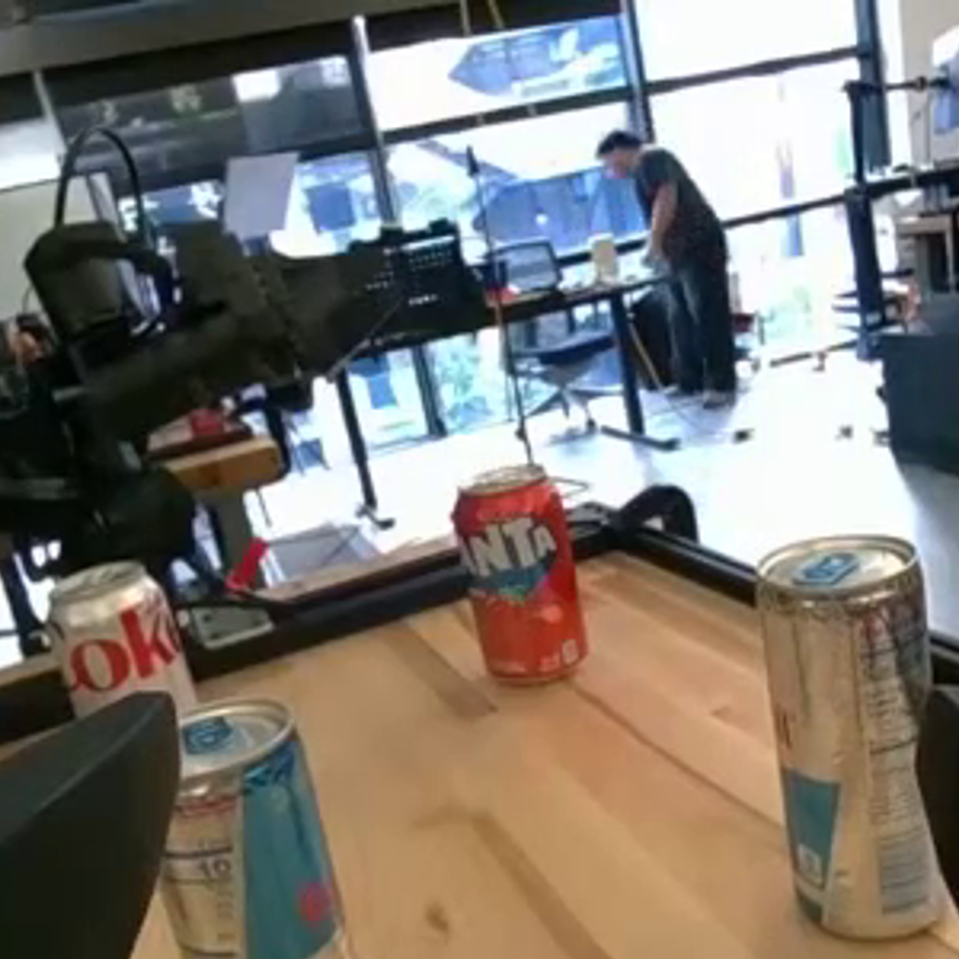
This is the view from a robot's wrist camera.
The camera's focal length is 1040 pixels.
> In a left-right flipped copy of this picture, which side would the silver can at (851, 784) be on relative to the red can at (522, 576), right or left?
left
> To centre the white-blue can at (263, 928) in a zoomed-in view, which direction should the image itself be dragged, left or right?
right
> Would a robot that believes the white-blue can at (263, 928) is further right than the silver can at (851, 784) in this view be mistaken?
yes
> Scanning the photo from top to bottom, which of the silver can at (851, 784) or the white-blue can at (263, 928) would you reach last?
the white-blue can
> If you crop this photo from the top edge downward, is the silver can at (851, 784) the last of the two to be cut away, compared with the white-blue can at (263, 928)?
no
